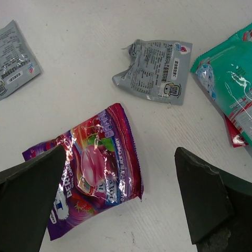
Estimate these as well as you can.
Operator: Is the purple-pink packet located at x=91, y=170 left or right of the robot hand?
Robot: left
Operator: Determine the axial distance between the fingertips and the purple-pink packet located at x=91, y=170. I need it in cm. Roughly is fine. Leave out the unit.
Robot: 4
